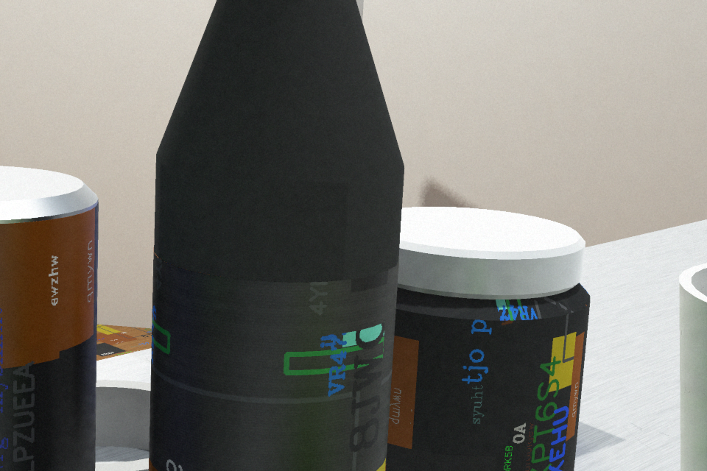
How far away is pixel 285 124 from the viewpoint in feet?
0.90

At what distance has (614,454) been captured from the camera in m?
0.50

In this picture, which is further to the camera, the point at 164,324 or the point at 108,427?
the point at 108,427

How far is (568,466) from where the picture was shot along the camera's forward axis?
40.2cm

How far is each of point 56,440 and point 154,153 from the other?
303.9 centimetres

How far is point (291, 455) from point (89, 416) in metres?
0.09

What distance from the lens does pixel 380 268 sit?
0.949 feet

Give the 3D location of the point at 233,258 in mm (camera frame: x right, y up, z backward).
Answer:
(-27, -5, -276)

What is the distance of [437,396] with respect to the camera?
0.38 m

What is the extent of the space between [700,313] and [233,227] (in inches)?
4.52

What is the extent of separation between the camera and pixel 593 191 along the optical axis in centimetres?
324.0

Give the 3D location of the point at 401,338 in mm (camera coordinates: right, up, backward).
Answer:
(15, -31, -378)

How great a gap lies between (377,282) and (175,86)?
3060 mm

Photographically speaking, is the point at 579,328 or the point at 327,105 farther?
the point at 579,328

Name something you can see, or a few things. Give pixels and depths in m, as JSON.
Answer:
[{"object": "jar", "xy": [487, 342], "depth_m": 0.371}]

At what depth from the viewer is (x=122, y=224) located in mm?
3373

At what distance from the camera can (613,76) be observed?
10.424 ft
